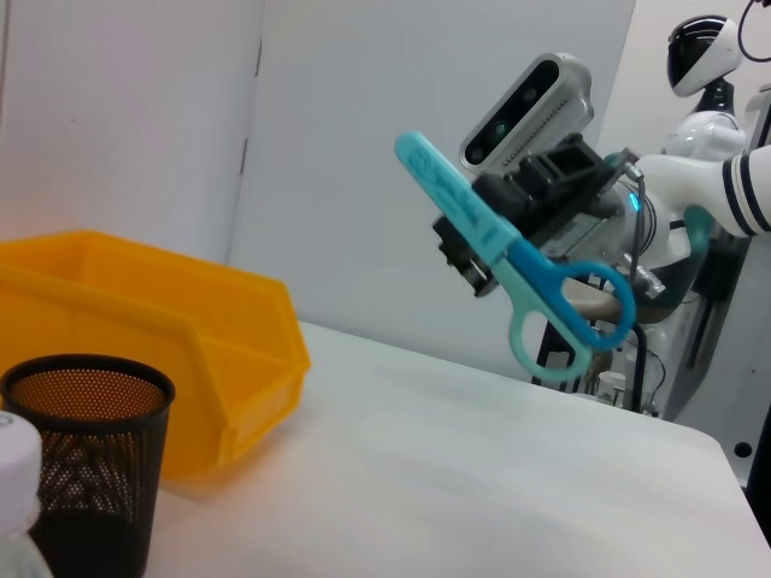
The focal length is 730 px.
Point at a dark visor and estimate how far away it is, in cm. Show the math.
Pixel: (690, 48)
Edge pixels: (674, 32), (702, 54)
Size in the image = √((702 − 674)² + (54 − 32)²) = 36 px
Actual size ≈ 10.1 cm
Depth = focal length × actual size / size in the image = 730 × 10.1 / 36 = 204.8 cm
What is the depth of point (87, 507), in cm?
35.3
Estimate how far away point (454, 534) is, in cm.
50.1
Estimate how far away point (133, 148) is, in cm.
66.7
